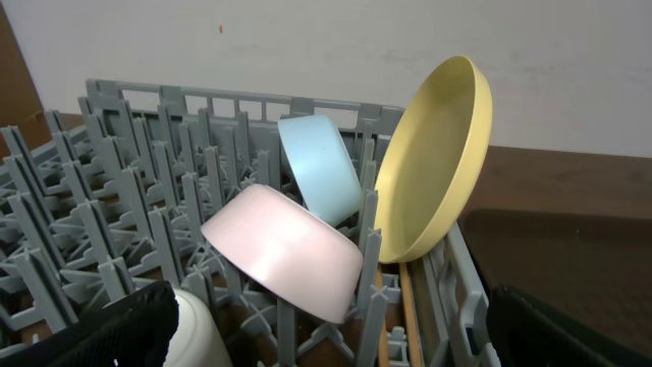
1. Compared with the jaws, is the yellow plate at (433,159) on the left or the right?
Right
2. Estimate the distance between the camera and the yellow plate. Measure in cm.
31.3 cm
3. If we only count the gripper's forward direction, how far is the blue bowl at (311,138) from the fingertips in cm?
19.8 cm
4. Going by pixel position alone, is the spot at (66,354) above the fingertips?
No
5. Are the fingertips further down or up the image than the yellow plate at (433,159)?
Down
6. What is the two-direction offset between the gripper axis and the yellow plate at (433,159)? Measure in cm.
9.9 cm right, 4.5 cm down
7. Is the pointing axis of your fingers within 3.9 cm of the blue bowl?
Yes
